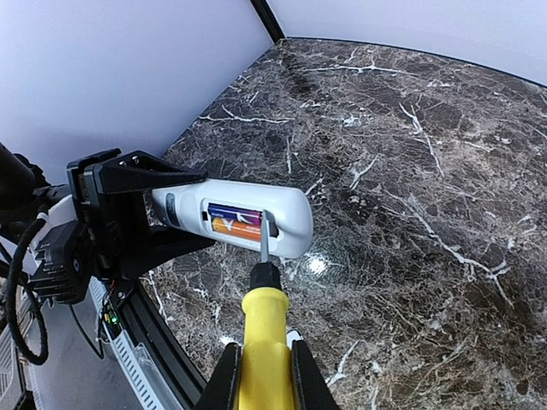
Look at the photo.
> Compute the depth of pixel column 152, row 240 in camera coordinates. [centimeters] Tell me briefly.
About 23.6 cm.
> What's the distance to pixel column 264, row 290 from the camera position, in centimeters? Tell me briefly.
Approximately 11.1 cm.
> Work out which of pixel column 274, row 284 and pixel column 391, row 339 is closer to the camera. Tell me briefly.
That's pixel column 274, row 284.
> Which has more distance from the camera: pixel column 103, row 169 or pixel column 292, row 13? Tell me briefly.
Probably pixel column 292, row 13.
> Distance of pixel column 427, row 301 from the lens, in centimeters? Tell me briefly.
That's 28.7 cm.
